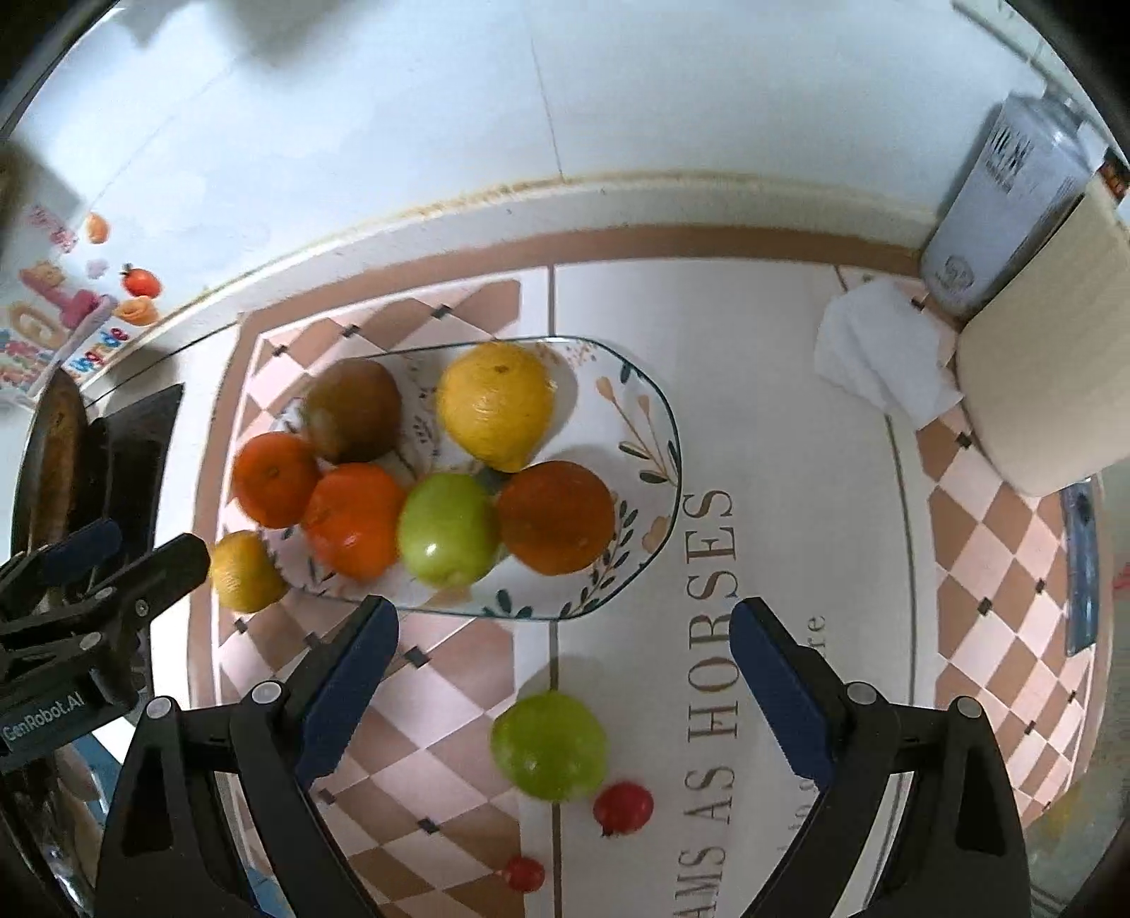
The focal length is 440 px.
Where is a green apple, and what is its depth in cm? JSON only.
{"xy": [449, 524], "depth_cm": 19.6}
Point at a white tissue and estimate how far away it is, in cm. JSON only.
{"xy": [881, 349], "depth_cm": 23.1}
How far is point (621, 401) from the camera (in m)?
0.242
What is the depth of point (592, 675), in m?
0.223
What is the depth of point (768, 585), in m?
0.220
